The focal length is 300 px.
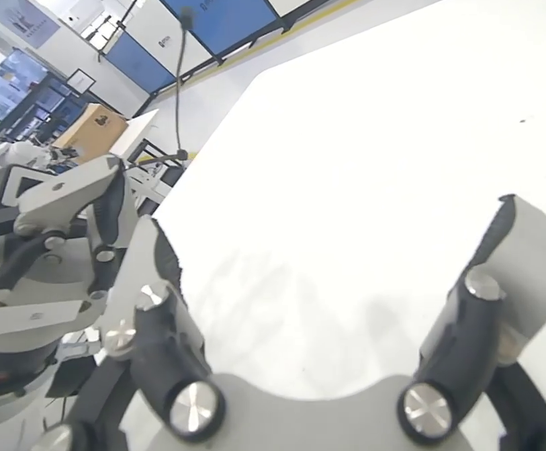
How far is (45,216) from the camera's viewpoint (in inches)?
7.53

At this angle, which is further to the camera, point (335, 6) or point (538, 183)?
point (335, 6)

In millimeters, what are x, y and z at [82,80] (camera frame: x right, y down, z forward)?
(-2346, -1897, 4325)

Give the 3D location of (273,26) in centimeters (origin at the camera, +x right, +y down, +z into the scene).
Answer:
(2.4, -202.6, 291.0)

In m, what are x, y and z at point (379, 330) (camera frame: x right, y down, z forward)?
(0.075, 0.072, 0.202)

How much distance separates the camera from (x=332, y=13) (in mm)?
2255

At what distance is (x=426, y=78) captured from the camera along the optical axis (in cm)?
28.0

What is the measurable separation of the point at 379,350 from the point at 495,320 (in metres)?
0.146

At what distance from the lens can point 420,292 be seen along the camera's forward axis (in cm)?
19.1

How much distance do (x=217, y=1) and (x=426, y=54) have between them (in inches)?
135.47

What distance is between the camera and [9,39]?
399.6 centimetres

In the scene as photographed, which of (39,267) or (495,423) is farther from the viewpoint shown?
(39,267)

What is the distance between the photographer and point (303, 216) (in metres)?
0.318

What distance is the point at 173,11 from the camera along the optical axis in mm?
3362

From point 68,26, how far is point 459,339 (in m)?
5.626

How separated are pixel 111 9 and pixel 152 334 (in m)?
5.726

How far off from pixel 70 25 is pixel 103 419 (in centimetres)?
575.1

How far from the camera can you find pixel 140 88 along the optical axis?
4.851 m

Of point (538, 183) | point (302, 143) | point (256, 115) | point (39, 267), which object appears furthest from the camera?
point (256, 115)

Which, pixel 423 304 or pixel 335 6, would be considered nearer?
pixel 423 304

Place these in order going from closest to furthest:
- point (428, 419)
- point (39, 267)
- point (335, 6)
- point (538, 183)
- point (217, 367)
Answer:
point (428, 419)
point (538, 183)
point (39, 267)
point (217, 367)
point (335, 6)

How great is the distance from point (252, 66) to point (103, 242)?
3.121 meters

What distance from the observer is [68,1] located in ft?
14.299
